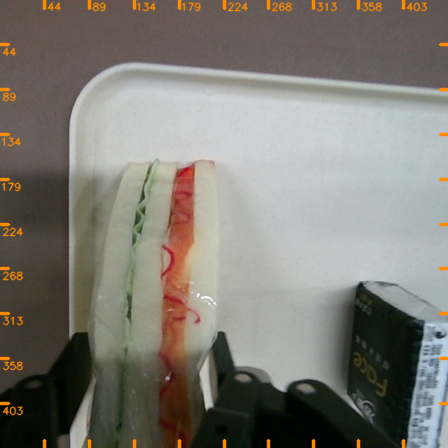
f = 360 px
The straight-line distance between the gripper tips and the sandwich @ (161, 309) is 3 cm.
